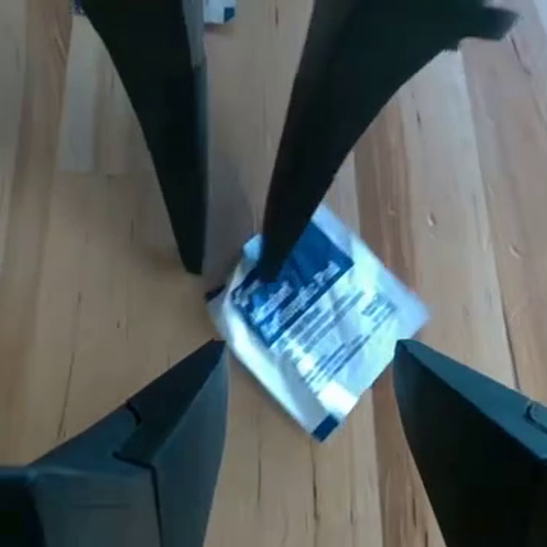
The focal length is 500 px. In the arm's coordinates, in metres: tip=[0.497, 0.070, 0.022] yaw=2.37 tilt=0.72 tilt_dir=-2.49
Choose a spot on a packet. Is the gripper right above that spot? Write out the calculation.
Packet: pixel (331, 325)
Spot straight below the gripper: (298, 374)
Error right in the picture ≈ 0.009 m
Error up in the picture ≈ 0.013 m
Picture right, in the arm's axes = (cos(yaw), sin(yaw)) = (cos(2.37), sin(2.37)) = (-0.717, 0.697)
Picture up, in the arm's axes = (-sin(yaw), cos(yaw)) = (-0.697, -0.717)
Move = error right × picture right + error up × picture up = 0.009 × (-0.717, 0.697) + 0.013 × (-0.697, -0.717) = (-0.016, -0.003) m
New position = tip + move = (0.497, 0.070) + (-0.016, -0.003) = (0.481, 0.067) m
Length of the move = √((-0.016)² + (-0.003)²) = 0.016 m
Lined up (within 0.02 m)? 0.016 < 0.02, so yes
